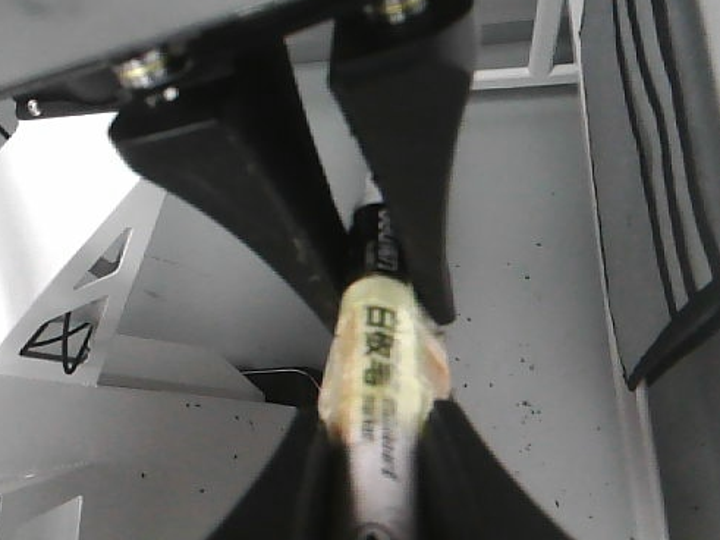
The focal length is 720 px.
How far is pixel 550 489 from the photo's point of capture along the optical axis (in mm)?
1018

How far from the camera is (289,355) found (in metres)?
1.148

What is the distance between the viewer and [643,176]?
1.705ft

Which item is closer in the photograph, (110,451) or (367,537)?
(367,537)

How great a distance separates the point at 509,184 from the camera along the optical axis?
121.0 centimetres

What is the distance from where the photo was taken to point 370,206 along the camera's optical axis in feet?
0.548

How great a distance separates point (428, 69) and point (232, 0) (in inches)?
1.63

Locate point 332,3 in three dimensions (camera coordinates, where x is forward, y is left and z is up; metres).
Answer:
(0.098, 0.004, 0.036)

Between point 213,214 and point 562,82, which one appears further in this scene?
point 562,82

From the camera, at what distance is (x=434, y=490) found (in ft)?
0.305

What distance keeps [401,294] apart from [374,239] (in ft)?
0.059

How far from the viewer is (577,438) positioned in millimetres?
1037

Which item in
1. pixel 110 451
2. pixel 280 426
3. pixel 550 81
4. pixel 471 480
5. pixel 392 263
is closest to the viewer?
pixel 471 480

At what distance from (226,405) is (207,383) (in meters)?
0.076

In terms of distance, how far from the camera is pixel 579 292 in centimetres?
111.7

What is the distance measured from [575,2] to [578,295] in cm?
47.0

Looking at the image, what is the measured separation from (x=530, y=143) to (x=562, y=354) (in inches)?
14.77

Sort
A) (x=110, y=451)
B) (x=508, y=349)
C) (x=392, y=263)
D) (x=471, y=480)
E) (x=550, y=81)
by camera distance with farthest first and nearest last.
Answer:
(x=550, y=81) → (x=508, y=349) → (x=110, y=451) → (x=392, y=263) → (x=471, y=480)

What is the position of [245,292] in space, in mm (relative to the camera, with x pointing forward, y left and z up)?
(1201, 191, -38)

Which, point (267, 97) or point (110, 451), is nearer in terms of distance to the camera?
point (267, 97)

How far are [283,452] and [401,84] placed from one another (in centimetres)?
5.5

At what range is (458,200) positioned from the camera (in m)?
1.216

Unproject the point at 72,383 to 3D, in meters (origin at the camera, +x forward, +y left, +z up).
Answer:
(0.552, 0.218, -0.086)
